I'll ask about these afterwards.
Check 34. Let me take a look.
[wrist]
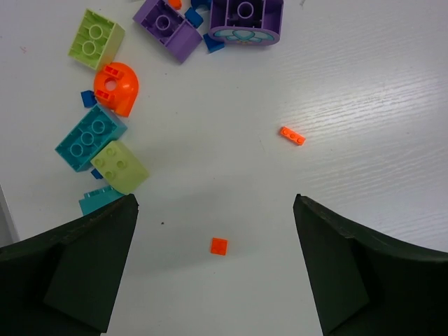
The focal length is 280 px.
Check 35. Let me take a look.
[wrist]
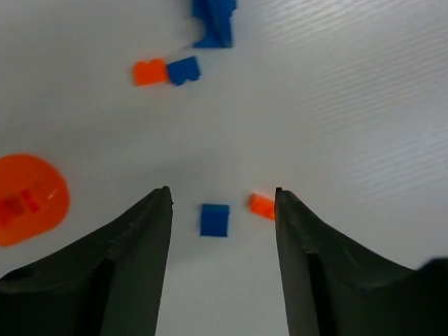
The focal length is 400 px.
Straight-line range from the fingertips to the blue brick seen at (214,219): seventy-nine millimetres.
